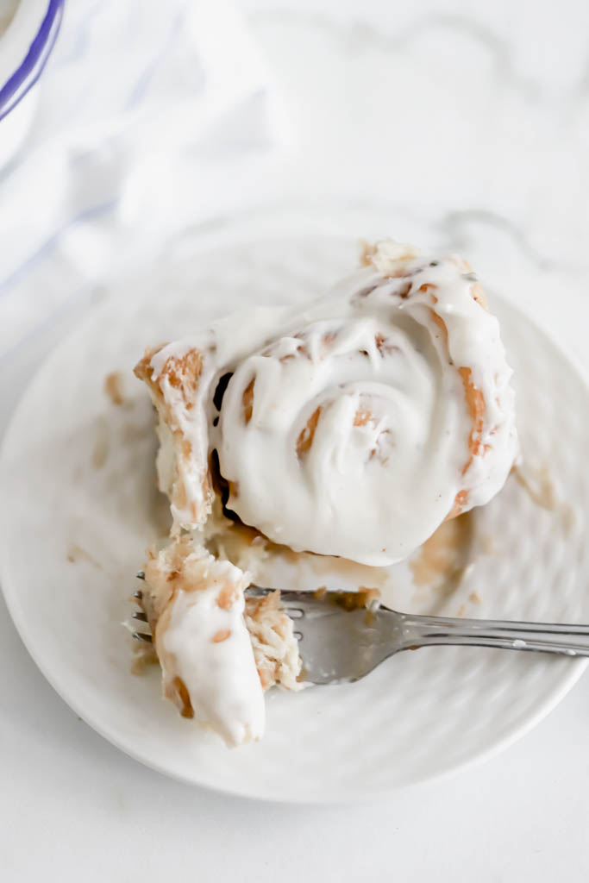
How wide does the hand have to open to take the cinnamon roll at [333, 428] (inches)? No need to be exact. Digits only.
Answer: 3
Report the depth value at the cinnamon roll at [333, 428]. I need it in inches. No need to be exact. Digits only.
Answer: 16
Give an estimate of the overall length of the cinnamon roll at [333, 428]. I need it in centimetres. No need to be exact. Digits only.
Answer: 12
